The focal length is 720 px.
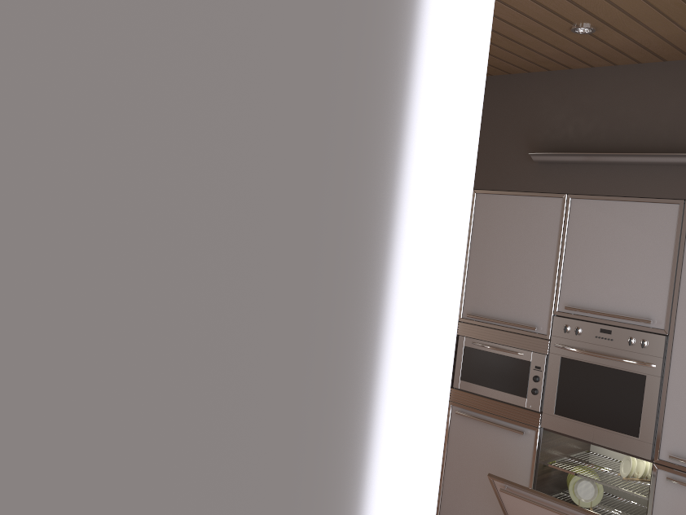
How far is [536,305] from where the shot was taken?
12.5ft

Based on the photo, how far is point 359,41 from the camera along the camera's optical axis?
0.66m

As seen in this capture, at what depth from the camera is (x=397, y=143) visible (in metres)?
0.71

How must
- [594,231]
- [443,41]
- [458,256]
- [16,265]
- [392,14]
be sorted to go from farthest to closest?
[594,231]
[458,256]
[443,41]
[392,14]
[16,265]

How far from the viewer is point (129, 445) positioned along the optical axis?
0.54 metres

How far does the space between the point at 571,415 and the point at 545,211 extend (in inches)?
41.8

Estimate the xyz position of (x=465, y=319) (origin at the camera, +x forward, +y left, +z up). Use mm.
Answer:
(4120, -703, -357)

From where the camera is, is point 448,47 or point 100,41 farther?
point 448,47

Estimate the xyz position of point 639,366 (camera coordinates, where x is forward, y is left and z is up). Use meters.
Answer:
(3.38, -1.41, -0.52)

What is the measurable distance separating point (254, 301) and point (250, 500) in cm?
17

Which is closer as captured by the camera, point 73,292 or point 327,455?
point 73,292

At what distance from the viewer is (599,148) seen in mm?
3582

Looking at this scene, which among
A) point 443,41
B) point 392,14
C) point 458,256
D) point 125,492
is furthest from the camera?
point 458,256

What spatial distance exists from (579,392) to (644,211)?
37.5 inches

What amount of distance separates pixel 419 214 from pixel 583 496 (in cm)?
350

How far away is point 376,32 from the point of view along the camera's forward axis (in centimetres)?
67

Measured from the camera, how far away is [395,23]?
689mm

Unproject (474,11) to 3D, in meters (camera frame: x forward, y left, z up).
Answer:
(0.82, -0.15, 0.28)

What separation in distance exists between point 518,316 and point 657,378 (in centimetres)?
80

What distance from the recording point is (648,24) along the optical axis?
2.87 metres

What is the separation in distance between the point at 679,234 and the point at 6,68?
3332 mm

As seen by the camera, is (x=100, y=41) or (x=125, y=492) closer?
(x=100, y=41)

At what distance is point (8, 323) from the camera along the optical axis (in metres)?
0.47
